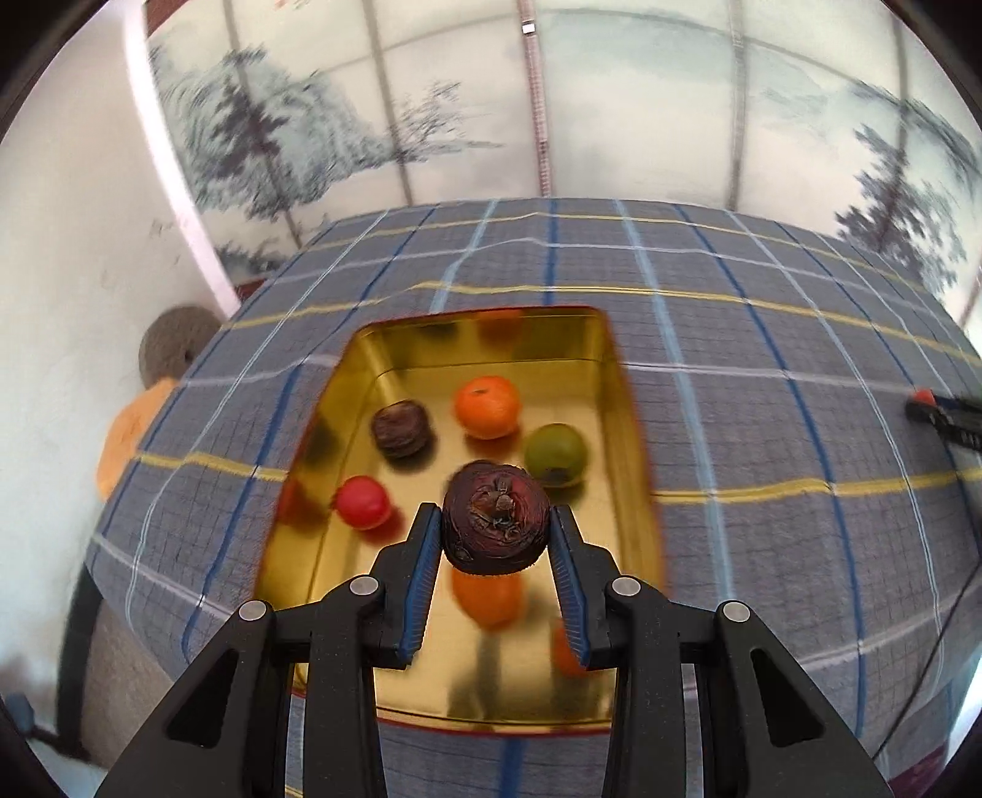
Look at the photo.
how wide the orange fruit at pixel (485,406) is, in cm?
about 4.0 centimetres
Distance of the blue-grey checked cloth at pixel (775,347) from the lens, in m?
about 0.264 metres
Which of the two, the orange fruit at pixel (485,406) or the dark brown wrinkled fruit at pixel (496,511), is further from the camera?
the orange fruit
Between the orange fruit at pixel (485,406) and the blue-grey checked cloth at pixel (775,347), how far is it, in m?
about 0.267 metres
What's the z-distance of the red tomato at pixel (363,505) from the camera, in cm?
about 18.9 centimetres
